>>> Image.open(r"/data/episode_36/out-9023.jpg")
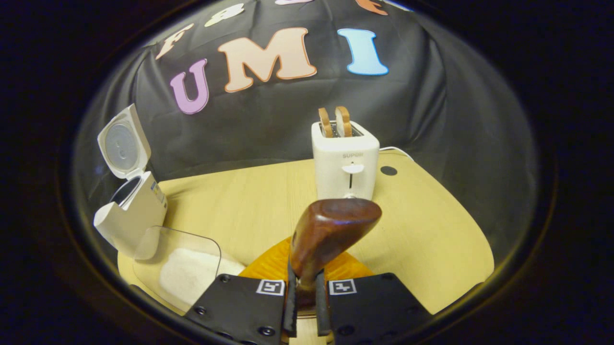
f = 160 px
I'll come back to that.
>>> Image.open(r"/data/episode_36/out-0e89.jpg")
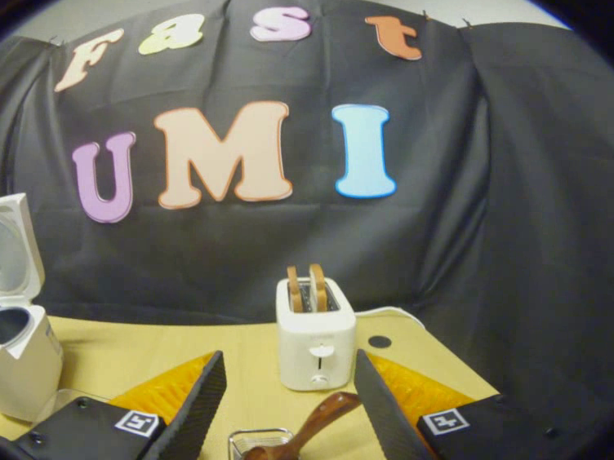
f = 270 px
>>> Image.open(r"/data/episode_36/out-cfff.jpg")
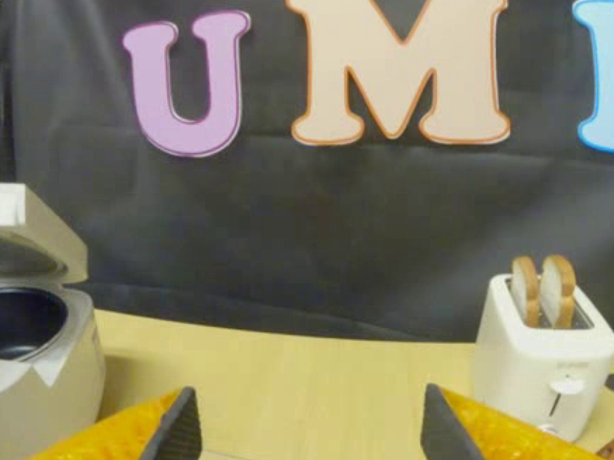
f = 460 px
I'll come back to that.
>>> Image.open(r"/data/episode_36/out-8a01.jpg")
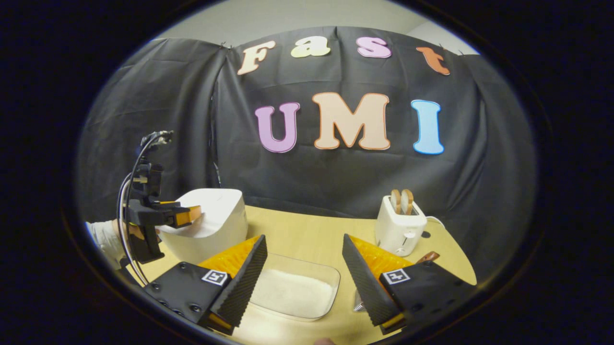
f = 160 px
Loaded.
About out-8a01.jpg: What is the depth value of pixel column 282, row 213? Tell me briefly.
It's roughly 72.0 cm from the lens.
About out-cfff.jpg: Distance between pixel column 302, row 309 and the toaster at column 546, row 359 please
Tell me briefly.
Looks like 54.9 cm.
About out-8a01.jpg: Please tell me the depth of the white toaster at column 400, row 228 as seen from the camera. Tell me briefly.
Depth: 35.9 cm.
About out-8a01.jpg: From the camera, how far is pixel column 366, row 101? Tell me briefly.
That's 64.5 cm.
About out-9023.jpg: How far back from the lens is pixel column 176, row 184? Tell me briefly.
It's about 51.3 cm away.
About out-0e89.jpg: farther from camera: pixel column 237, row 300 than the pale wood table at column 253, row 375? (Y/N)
Y
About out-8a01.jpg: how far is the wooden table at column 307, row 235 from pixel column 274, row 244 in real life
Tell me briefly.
It's about 13.5 cm.
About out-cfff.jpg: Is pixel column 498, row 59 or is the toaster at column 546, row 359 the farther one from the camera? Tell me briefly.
Pixel column 498, row 59.
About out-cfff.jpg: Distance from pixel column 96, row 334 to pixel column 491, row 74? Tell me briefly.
Best guess: 74.9 cm.
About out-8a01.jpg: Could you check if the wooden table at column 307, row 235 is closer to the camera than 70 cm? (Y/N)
Y
